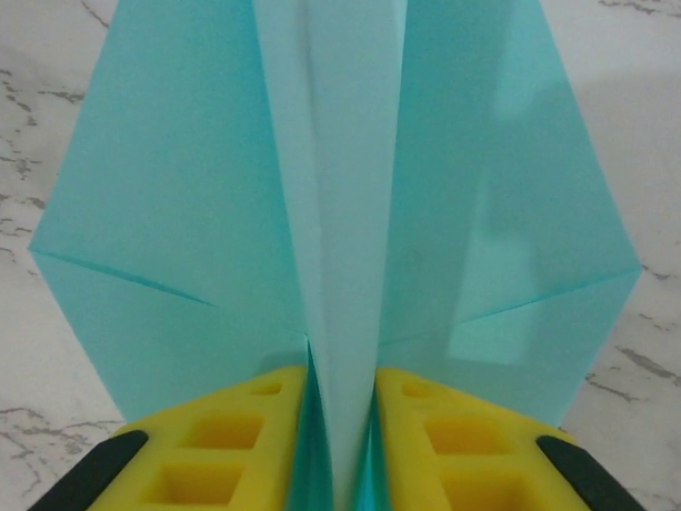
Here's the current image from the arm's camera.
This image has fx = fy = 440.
(1) How far back from the lens is point (243, 320)? In cm, please. Format: JSON
Solution: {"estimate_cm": 8.9}
(2) what's the real distance the slim teal-cyan paper plane seen at (340, 179) to the white marble table seen at (29, 357)
In cm, please. Format: JSON
Solution: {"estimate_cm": 7.9}
(3) How far do you reckon point (484, 274) is from point (296, 171)? In cm, please. Format: JSON
Solution: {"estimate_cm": 4.3}
(4) Under 19 centimeters from the camera, the white marble table seen at (29, 357)? Format: JSON
Solution: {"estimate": true}
(5) The slim teal-cyan paper plane seen at (340, 179) — depth? In cm, please. Format: JSON
Solution: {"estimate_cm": 8.3}
(6) please estimate depth for point (112, 312)
In cm, please. Format: JSON
Solution: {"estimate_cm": 9.0}
(7) How far from the camera would you say point (484, 274) is? In cm, please. Format: JSON
Solution: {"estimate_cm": 8.9}
